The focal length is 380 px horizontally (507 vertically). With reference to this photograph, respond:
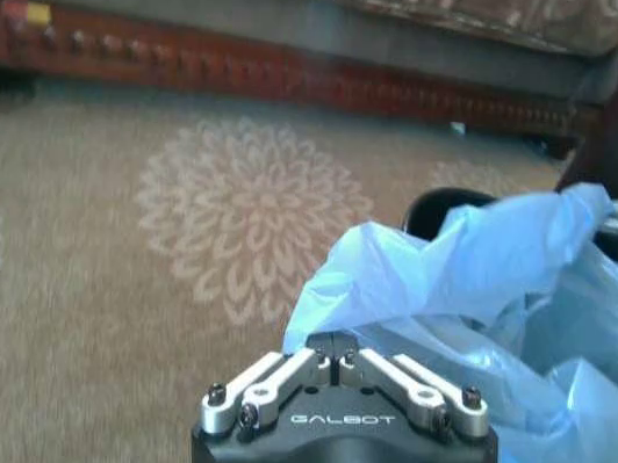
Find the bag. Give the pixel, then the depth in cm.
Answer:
(480, 286), 23.6 cm

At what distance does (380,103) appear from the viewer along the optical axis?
858 millimetres

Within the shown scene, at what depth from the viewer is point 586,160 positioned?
2.055ft

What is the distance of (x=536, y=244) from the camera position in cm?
25.6

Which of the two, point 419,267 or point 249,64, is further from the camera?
point 249,64

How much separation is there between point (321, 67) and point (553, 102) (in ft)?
2.47

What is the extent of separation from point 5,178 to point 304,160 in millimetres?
513

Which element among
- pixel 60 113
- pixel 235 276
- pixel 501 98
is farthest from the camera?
pixel 501 98

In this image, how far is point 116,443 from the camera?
0.40 meters

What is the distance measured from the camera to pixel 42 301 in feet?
1.50

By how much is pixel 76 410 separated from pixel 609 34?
3.977 ft

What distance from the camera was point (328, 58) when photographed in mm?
774

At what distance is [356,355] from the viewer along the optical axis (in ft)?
0.52

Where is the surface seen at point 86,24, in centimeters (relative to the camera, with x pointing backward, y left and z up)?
(-58.9, 35.0, 24.4)

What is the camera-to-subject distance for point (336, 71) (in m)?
0.79

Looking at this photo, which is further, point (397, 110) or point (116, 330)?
point (397, 110)

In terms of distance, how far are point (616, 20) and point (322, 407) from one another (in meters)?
1.14

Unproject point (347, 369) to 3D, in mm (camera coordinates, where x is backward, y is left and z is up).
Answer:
(-154, -16, -42)
